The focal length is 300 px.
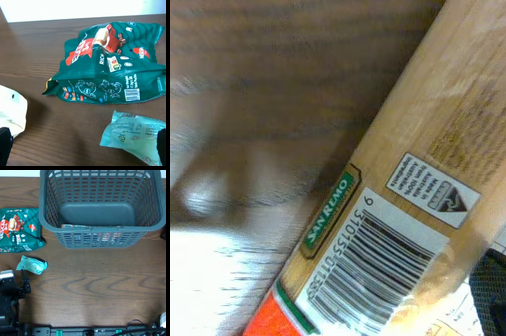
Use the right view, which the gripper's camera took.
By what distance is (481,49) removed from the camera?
3.23 inches

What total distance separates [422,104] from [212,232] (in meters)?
0.09

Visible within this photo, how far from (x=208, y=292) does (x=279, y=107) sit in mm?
81

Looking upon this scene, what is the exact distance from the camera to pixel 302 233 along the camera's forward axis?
117mm

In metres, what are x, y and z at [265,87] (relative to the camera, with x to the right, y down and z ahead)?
(-0.025, -0.028, 0.103)

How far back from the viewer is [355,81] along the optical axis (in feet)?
0.35

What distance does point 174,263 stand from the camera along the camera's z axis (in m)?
0.11

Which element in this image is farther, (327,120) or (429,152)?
(327,120)

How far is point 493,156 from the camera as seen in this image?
84mm

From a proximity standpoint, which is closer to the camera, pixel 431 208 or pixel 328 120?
pixel 431 208

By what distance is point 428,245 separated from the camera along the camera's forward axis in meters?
0.09

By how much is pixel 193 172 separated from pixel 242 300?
0.187 ft

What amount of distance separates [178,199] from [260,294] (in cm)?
5.1

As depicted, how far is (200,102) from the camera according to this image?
10.1cm

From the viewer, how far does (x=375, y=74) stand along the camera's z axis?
0.349 feet

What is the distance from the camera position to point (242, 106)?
10.3 cm

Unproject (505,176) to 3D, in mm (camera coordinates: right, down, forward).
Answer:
(44, 2, 85)

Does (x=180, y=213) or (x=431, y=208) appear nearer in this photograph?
(x=431, y=208)

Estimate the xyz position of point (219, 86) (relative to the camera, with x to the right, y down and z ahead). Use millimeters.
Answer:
(-41, -28, 101)

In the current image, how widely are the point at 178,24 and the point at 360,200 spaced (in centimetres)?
8.3

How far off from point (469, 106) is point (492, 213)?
0.03 meters
